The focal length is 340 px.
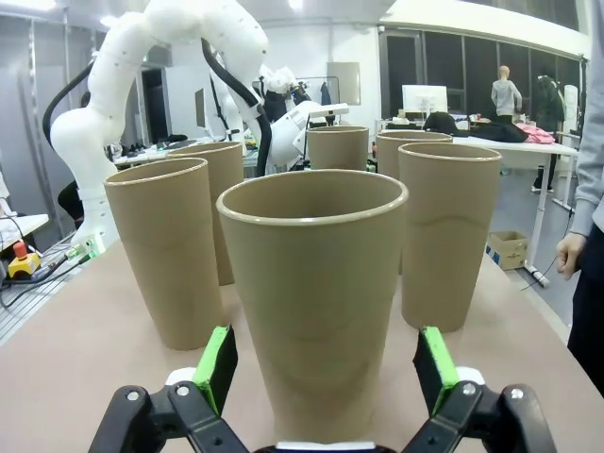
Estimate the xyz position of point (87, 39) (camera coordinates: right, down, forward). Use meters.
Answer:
(-2.887, -2.713, 3.339)

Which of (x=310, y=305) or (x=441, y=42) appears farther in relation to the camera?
(x=441, y=42)

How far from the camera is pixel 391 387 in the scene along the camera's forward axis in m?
0.237

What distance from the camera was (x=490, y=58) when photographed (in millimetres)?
5185

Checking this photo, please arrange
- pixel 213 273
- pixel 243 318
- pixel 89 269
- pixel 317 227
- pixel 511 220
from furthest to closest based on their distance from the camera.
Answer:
1. pixel 511 220
2. pixel 89 269
3. pixel 243 318
4. pixel 213 273
5. pixel 317 227

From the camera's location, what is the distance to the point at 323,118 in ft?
2.055

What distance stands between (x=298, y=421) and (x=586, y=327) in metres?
0.627

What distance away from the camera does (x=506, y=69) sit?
4.347m

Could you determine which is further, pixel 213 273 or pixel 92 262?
pixel 92 262

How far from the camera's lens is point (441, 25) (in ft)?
16.656

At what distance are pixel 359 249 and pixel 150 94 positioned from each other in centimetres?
648.3

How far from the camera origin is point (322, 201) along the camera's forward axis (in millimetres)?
196

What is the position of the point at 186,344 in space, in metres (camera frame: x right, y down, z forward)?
(-0.104, 0.095, 0.284)

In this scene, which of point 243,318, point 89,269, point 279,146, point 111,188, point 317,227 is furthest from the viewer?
point 279,146

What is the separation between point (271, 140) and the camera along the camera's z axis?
707 mm

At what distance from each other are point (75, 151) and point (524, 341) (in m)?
0.840

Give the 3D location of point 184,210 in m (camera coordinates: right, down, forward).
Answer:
(-0.086, -0.021, 0.238)

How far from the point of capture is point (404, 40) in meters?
5.256

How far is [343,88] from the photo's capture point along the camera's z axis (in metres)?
5.469

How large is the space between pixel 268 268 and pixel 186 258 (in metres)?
0.148

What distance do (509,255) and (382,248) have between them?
236.6 cm

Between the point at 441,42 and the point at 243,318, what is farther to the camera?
the point at 441,42

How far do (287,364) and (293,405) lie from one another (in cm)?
3.4
